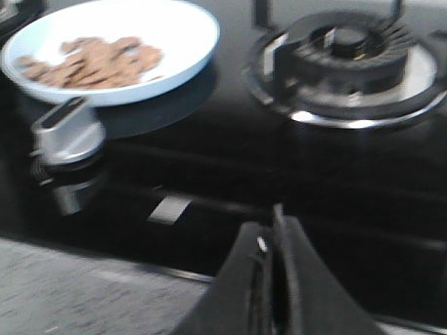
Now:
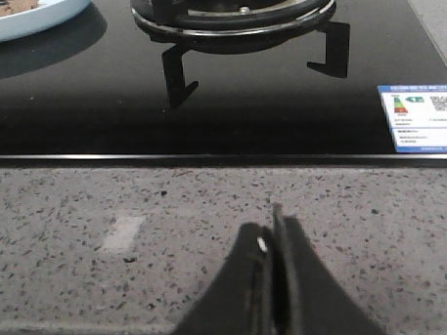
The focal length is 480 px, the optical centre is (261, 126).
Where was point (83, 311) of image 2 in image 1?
out of view
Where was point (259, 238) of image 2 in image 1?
on the gripper
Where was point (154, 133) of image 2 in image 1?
hidden
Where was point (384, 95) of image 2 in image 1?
out of view
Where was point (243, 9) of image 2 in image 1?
[354, 94]
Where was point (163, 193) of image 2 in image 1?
hidden
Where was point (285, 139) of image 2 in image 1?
[385, 291]
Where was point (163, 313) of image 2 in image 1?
out of view
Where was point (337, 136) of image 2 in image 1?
[437, 298]
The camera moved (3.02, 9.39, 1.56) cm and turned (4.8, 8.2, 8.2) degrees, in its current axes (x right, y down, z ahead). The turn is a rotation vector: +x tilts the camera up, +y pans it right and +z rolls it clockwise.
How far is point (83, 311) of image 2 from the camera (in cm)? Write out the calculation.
Match in image 1: out of view, so can't triangulate
Depth by eye ≈ 16.6 cm
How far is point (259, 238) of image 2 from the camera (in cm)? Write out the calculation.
Match in image 1: it moves with the camera, so can't triangulate
Depth by eye ≈ 10.1 cm
